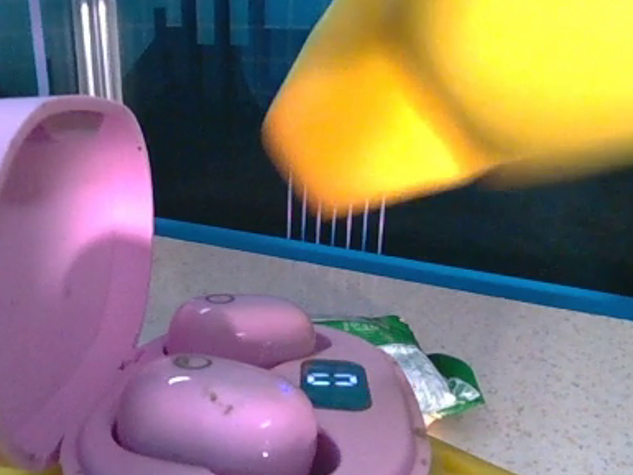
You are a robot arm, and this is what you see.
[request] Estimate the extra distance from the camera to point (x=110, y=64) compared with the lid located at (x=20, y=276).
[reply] The gap is 69.9 cm.
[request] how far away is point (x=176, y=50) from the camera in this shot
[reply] Close to 74.3 cm.
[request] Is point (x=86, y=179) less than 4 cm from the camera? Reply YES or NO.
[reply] NO
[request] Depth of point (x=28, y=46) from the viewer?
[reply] Its depth is about 68.5 cm.
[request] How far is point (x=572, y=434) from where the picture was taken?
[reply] Roughly 42.8 cm from the viewpoint.
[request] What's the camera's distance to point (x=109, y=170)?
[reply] Maybe 9.1 cm.
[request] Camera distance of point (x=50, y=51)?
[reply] Its depth is about 71.5 cm.
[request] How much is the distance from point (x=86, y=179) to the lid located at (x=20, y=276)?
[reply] They're about 2.1 cm apart.
